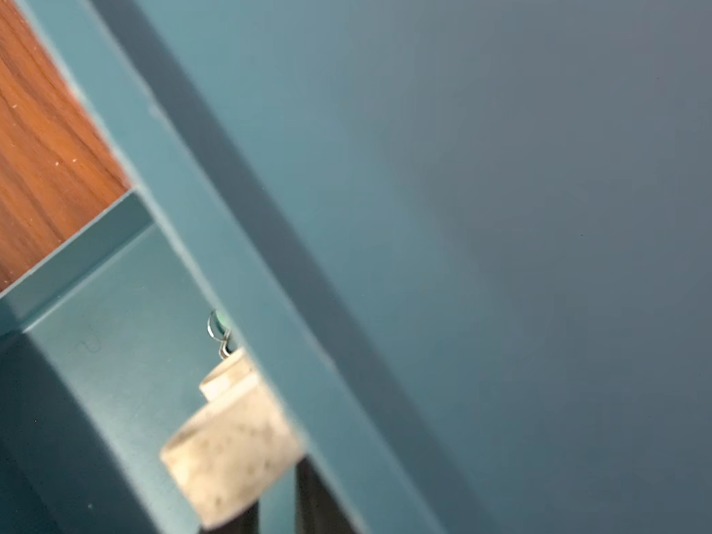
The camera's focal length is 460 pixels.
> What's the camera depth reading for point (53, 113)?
24.6 centimetres
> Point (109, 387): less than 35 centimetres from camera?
yes
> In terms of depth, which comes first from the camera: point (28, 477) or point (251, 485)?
point (251, 485)
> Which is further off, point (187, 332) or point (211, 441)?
point (187, 332)
